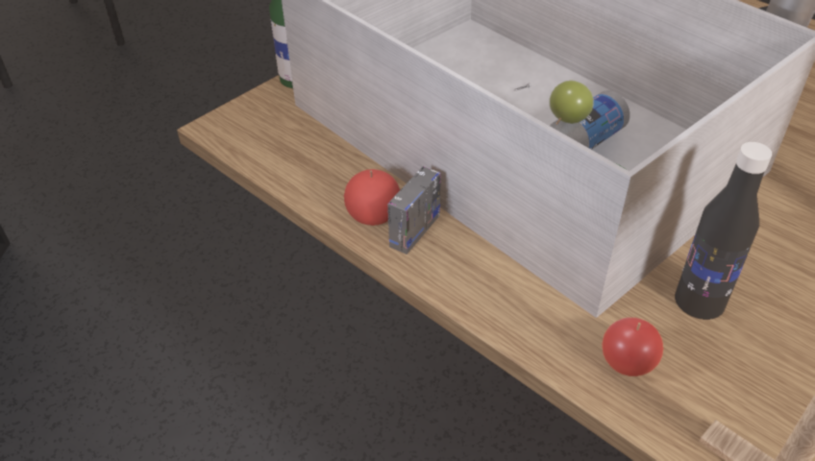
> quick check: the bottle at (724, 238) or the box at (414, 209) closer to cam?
the bottle
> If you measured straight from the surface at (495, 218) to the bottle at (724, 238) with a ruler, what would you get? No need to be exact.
28 cm
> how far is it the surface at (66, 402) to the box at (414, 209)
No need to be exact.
103 cm
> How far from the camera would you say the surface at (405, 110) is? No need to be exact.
104 cm
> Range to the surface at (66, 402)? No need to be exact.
163 cm
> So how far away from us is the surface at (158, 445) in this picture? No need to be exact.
155 cm
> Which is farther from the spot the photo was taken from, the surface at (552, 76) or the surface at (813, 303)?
the surface at (552, 76)
